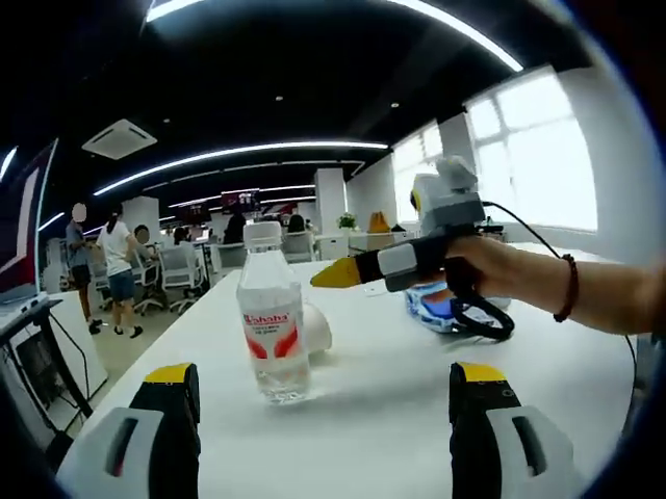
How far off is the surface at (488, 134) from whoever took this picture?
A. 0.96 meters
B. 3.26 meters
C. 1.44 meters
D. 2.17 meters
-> D. 2.17 meters
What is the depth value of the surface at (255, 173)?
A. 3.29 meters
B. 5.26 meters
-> B. 5.26 meters
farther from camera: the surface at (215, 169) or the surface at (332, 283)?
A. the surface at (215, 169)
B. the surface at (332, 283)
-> A. the surface at (215, 169)
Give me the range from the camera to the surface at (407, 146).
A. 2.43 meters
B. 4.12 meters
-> B. 4.12 meters
